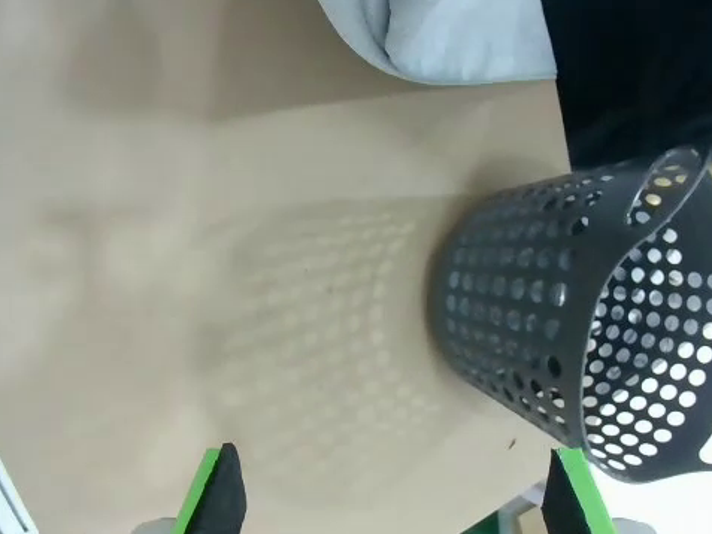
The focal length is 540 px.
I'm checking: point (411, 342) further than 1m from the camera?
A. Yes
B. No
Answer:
B. No
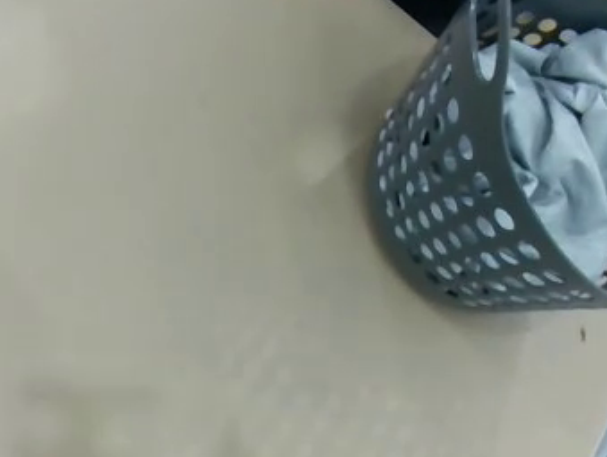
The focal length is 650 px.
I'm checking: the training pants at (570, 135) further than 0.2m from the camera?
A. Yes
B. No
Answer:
A. Yes
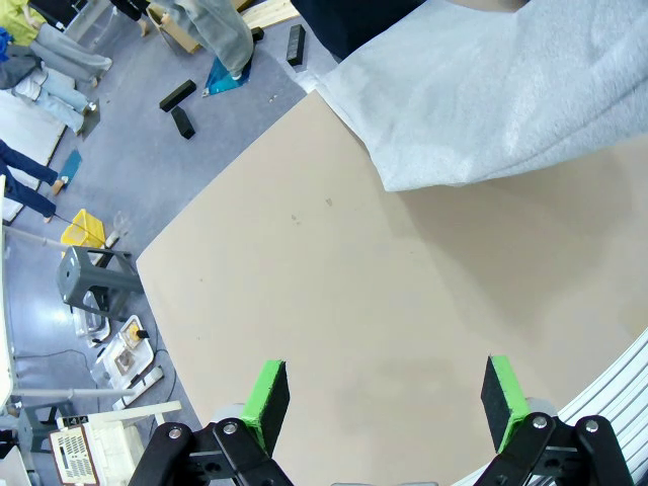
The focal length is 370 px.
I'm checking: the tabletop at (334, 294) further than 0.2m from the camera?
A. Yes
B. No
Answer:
A. Yes
